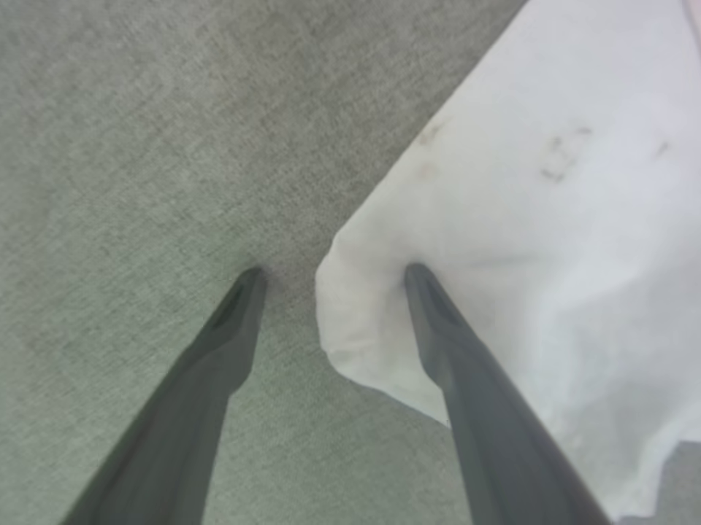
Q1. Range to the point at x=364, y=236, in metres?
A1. The point at x=364, y=236 sits about 0.090 metres away.

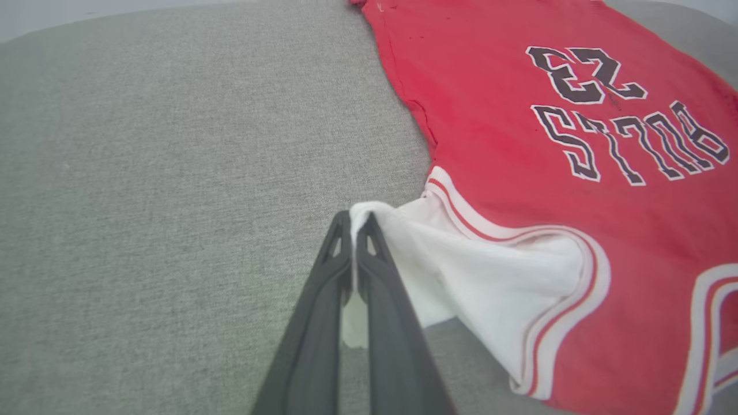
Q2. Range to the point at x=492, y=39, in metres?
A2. The point at x=492, y=39 sits about 0.267 metres away.

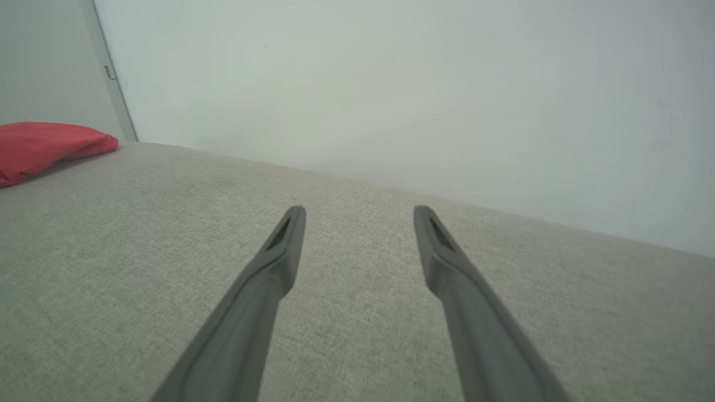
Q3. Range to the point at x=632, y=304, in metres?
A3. The point at x=632, y=304 sits about 0.175 metres away.

